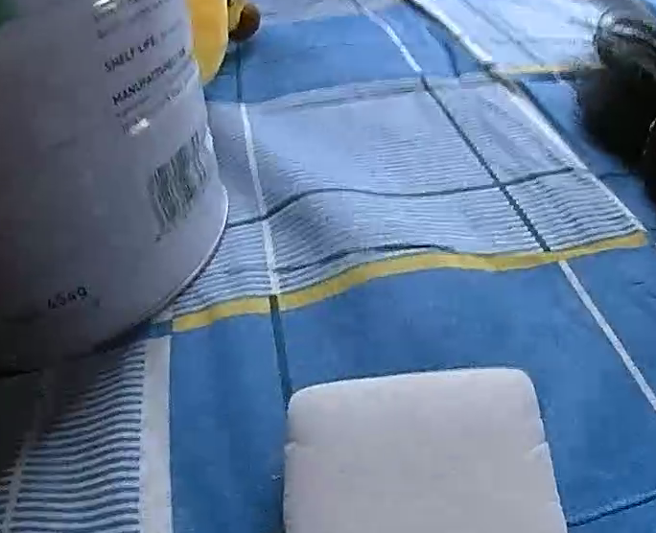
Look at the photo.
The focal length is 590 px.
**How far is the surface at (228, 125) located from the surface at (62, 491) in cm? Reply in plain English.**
The surface at (228, 125) and the surface at (62, 491) sit about 18.6 cm from each other.

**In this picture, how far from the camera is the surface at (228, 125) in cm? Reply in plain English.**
From the viewpoint of this photo, the surface at (228, 125) is 27.3 cm away.

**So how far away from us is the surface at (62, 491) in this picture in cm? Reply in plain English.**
In camera coordinates, the surface at (62, 491) has a depth of 13.5 cm.

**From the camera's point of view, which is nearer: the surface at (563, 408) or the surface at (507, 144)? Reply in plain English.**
Between the surface at (563, 408) and the surface at (507, 144), the lens is nearest to the surface at (563, 408).

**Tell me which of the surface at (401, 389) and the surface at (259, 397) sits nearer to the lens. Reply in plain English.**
Between the surface at (401, 389) and the surface at (259, 397), the lens is nearest to the surface at (401, 389).

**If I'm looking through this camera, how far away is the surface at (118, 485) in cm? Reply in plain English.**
The surface at (118, 485) lies at roughly 13.5 cm from the camera.

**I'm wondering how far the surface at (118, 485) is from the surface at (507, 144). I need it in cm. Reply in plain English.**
The actual distance between the surface at (507, 144) and the surface at (118, 485) is close to 20.1 cm.

